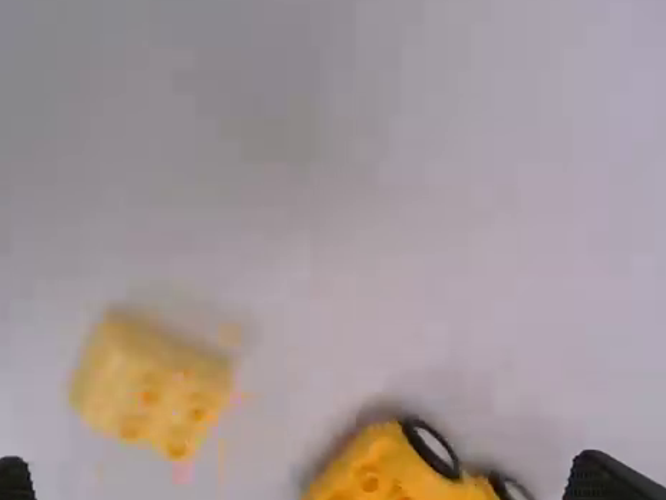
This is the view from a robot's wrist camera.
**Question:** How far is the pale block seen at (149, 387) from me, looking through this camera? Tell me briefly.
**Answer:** Estimated at 159 mm.

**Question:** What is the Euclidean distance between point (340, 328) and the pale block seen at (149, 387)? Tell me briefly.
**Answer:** roughly 64 mm

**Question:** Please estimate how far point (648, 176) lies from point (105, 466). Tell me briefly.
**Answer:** Just about 208 mm.

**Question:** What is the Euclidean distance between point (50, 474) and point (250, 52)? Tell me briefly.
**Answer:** Around 163 mm.

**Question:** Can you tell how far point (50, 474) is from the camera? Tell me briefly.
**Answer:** 194 mm, roughly.

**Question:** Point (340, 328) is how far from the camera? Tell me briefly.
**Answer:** Looks like 187 mm.

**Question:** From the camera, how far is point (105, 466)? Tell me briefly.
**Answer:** Approximately 195 mm.

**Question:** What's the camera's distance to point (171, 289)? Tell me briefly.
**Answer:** About 174 mm from the camera.

